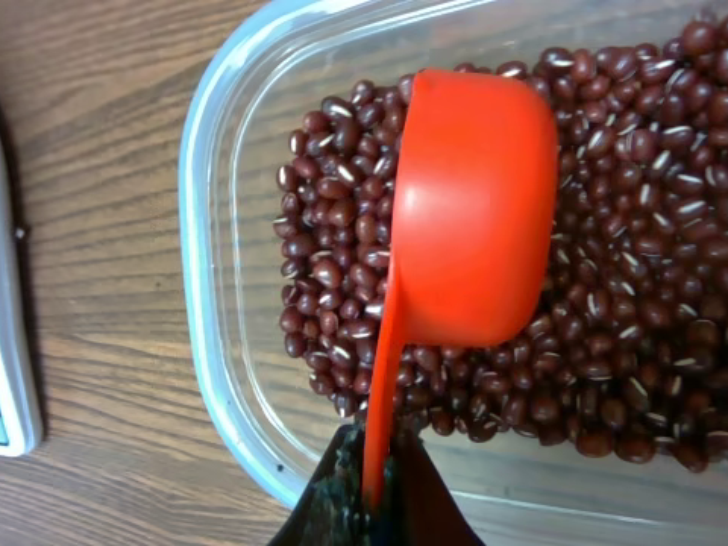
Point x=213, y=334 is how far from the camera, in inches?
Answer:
4.6 inches
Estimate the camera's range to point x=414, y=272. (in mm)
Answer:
88 millimetres
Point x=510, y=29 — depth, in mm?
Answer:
152 millimetres
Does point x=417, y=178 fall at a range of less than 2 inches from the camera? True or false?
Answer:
False
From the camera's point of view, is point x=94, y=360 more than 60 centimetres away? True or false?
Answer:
False
